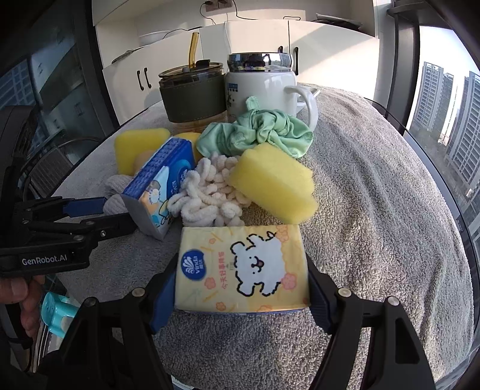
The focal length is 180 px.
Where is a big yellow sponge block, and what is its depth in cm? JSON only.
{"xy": [269, 176], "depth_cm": 11.7}
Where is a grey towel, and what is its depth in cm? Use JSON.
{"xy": [382, 232], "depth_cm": 12.8}
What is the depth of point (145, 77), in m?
0.725
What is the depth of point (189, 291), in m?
0.088
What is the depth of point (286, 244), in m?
0.103
